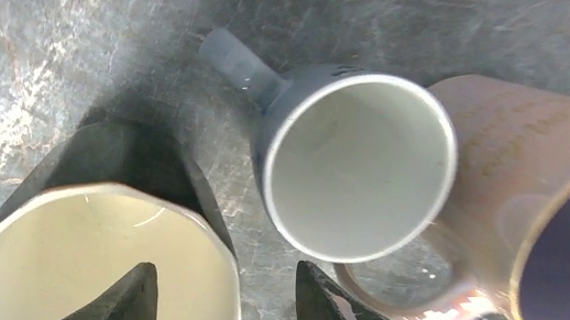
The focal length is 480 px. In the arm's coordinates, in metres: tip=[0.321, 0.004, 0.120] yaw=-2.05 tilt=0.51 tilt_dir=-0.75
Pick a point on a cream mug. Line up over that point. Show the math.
Cream mug: at (558, 232)
Where the gripper would land: (224, 274)
Offset right in the picture: about 0.165 m
Offset up in the picture: about -0.019 m, after correcting for the viewing angle (in raw pixels, the point is above the landing spot)
Picture right, in the arm's axes = (cos(yaw), sin(yaw)) = (cos(-2.05), sin(-2.05)) = (-0.461, -0.887)
Picture up, in the arm's axes = (-sin(yaw), cos(yaw)) = (0.887, -0.461)
Move = offset right * picture right + offset up * picture up = 0.165 * (-0.461, -0.887) + (-0.019) * (0.887, -0.461) = (-0.093, -0.138) m
New position = tip + move = (0.321, 0.004) + (-0.093, -0.138) = (0.228, -0.134) m
Distance to move = sqrt((-0.093)^2 + (-0.138)^2) = 0.166 m
Lined up before the move (within 0.02 m)? 0.166 >= 0.02, so no
